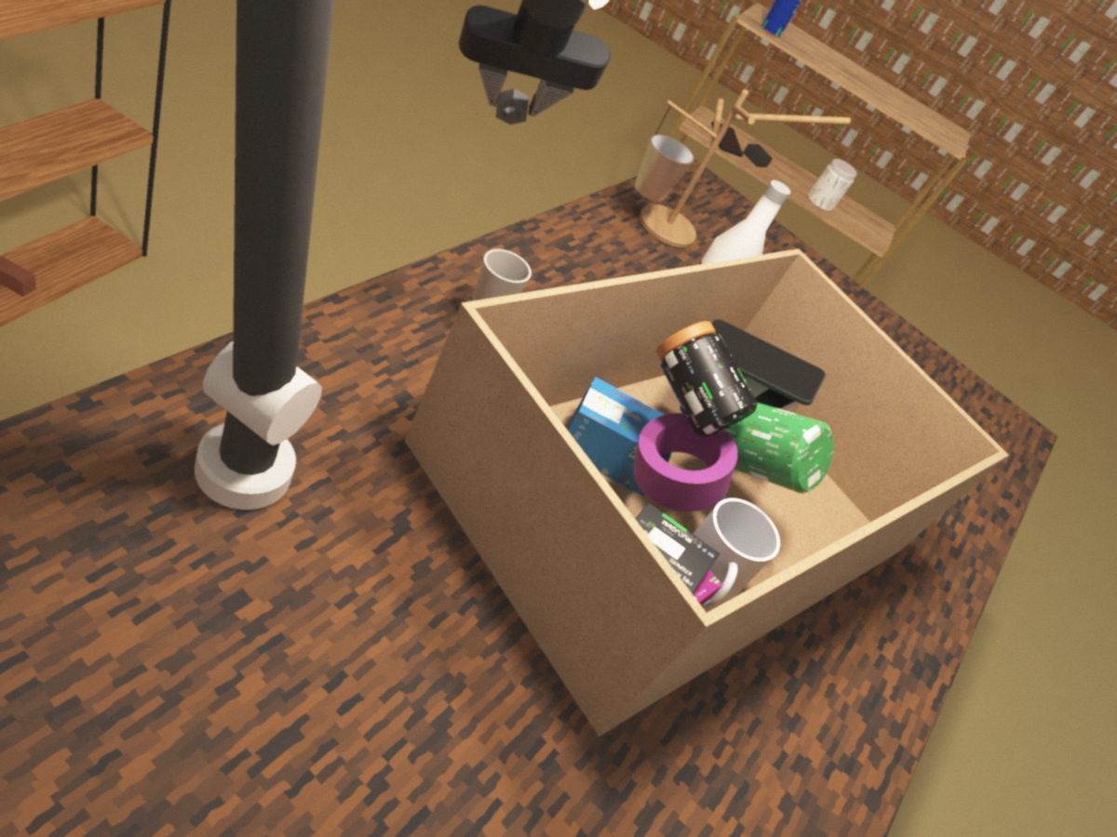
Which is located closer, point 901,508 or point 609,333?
point 901,508

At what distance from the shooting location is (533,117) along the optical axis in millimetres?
3304

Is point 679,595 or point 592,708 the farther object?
point 592,708

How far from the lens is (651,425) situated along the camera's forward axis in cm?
105.0

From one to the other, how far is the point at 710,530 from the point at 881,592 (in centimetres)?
34.4

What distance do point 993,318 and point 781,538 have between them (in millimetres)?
2982

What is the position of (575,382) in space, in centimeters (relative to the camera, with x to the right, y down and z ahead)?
(2.3, -4.7, 117.5)

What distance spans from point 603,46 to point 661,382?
56.9cm

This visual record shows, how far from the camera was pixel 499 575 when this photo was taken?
3.154 ft

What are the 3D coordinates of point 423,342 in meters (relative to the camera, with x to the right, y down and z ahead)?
(-0.179, -0.100, 1.177)

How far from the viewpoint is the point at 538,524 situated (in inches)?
35.01

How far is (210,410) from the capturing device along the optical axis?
3.189 ft

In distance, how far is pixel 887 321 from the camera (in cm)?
173.5

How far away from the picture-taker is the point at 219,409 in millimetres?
977

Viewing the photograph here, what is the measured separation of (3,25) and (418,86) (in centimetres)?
184.4

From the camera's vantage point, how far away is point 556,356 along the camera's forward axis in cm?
108.9

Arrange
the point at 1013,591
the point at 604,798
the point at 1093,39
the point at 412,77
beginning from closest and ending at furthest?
1. the point at 604,798
2. the point at 1013,591
3. the point at 412,77
4. the point at 1093,39
